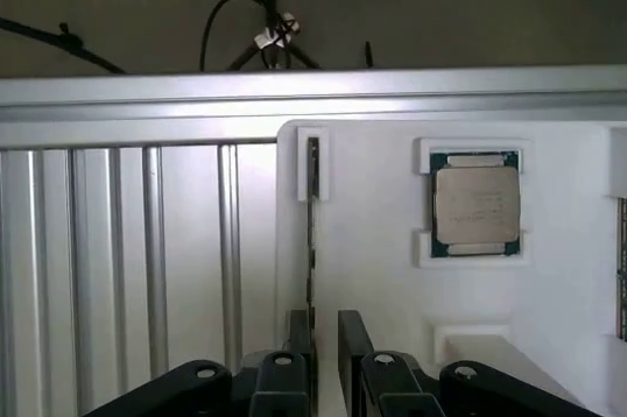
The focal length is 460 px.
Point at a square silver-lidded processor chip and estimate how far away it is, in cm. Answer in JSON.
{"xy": [476, 199], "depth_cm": 22.5}
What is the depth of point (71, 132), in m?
0.24
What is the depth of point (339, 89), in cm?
24.5
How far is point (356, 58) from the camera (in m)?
1.09
